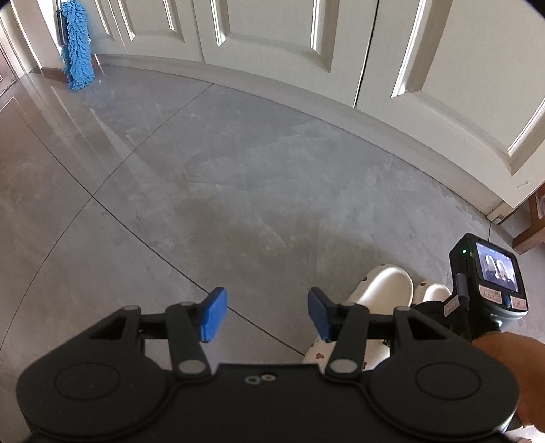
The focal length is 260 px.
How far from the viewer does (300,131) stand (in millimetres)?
533

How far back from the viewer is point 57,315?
33.5cm

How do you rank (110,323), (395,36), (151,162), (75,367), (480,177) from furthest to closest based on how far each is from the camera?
1. (151,162)
2. (480,177)
3. (395,36)
4. (110,323)
5. (75,367)

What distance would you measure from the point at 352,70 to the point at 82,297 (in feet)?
2.078

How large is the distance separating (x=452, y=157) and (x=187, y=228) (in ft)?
1.660

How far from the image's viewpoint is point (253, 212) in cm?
44.6

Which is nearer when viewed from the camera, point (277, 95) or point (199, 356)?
point (199, 356)

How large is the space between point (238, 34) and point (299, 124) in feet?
0.833

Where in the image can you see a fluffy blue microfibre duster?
[78, 46]

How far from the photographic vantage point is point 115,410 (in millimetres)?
37

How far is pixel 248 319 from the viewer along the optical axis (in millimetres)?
366

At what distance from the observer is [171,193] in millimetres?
465

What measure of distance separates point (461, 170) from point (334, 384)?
52.7 cm

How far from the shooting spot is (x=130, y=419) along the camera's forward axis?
0.118ft

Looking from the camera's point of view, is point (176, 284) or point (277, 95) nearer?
point (176, 284)

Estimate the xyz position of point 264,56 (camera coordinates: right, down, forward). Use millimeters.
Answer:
(-17, -356, 473)

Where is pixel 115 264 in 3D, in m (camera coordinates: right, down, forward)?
(-0.278, 0.073, 0.389)

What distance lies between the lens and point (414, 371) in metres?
0.053
